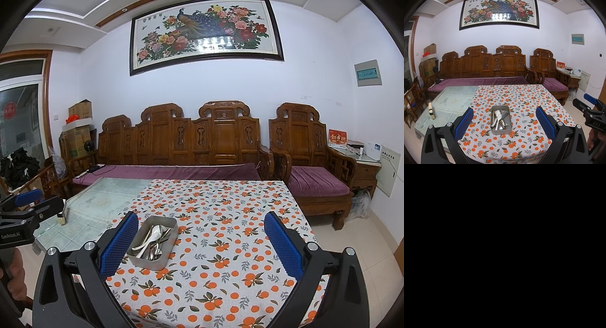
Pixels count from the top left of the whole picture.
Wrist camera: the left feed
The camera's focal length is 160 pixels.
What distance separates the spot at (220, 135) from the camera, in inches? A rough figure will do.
approx. 61 inches
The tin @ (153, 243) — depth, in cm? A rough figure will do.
approx. 47 centimeters
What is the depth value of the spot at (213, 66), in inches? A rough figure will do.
approx. 54 inches
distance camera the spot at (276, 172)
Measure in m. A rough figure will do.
approx. 1.12 meters
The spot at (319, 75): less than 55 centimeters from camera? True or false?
false
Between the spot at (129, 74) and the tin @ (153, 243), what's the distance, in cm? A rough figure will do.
approx. 198 centimeters
